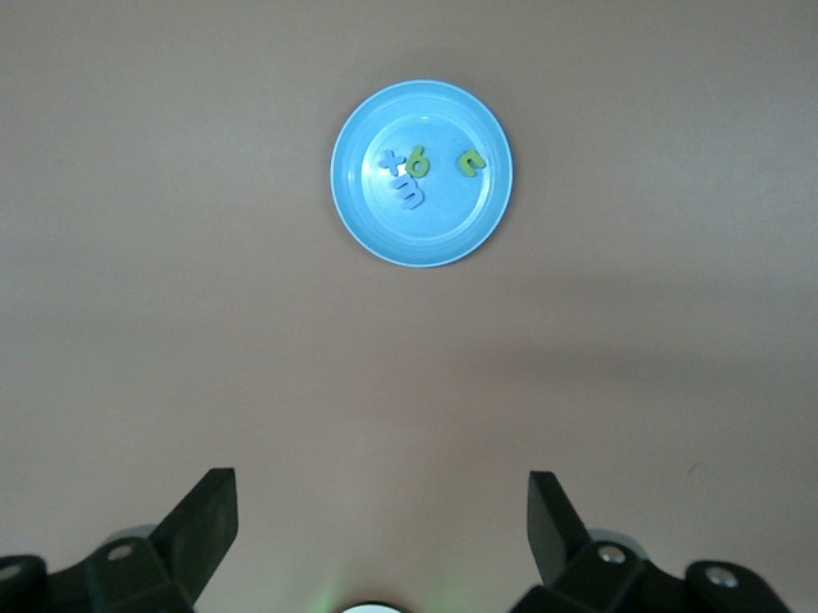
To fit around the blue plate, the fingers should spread 0.20 m.
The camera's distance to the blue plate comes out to 0.55 m.
